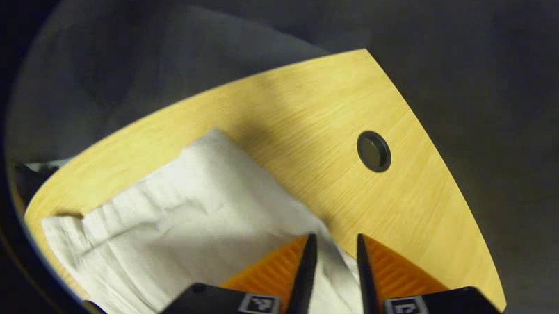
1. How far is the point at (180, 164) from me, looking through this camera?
17.5 cm.
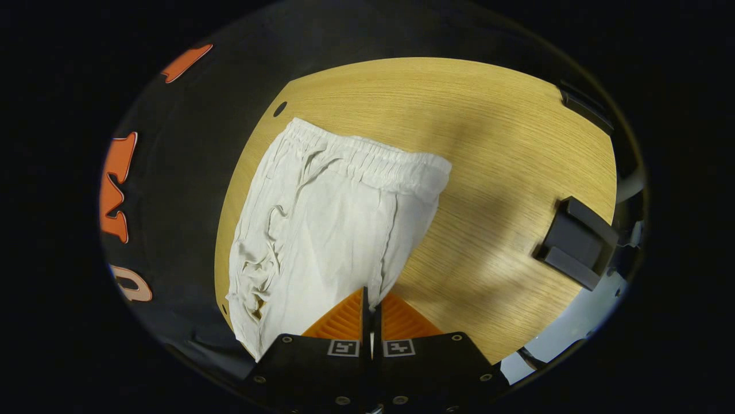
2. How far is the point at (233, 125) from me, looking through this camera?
38.1 cm.
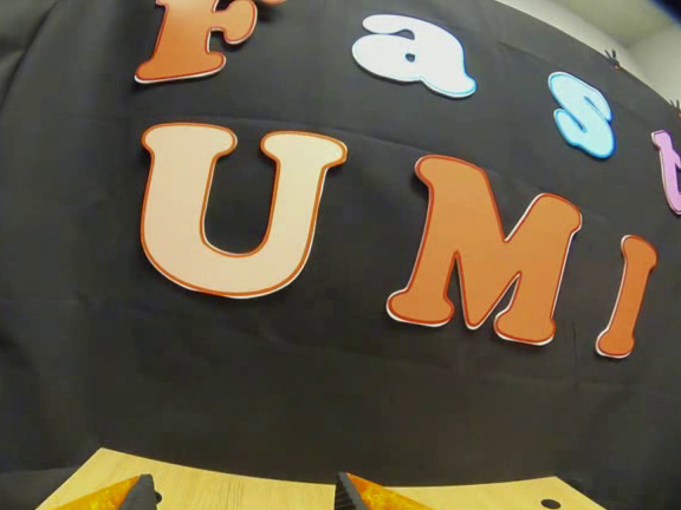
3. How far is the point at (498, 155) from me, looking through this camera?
62.2 cm.
